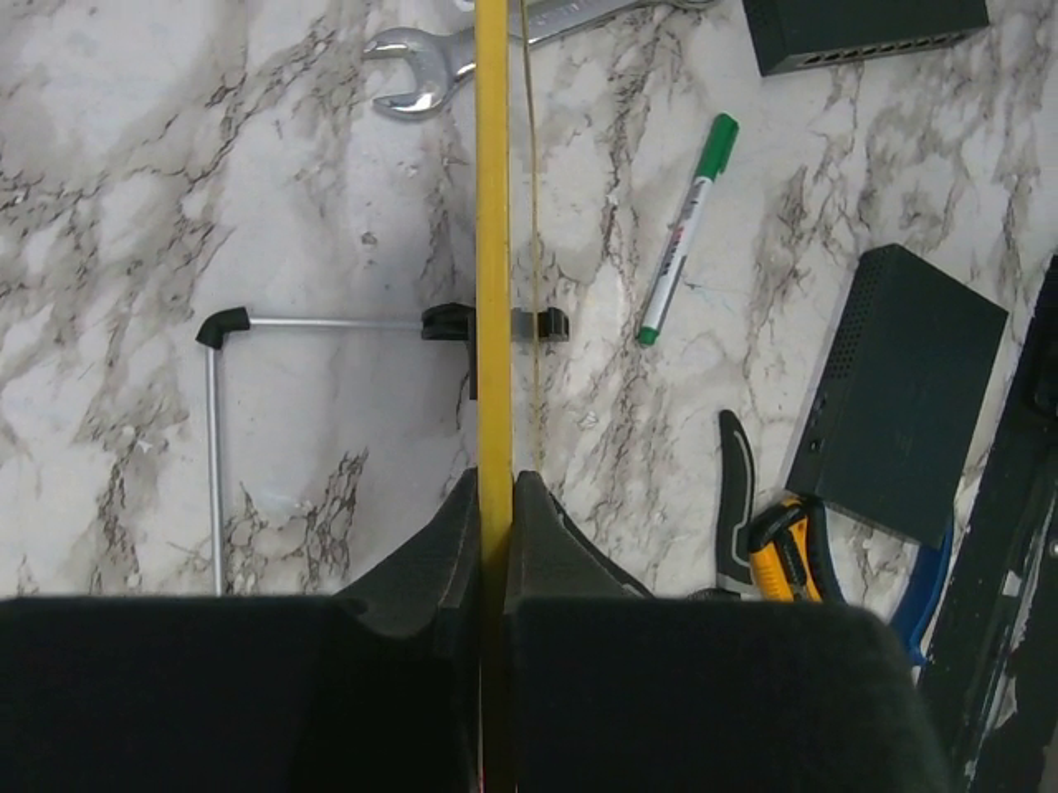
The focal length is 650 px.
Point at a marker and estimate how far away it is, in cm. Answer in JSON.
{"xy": [724, 128], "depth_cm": 36.3}
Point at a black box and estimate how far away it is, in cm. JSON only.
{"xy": [895, 412], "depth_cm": 37.8}
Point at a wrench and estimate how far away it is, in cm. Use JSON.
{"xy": [442, 65], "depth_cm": 32.1}
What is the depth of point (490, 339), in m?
0.115
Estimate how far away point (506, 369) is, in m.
0.115
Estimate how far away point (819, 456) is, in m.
0.367
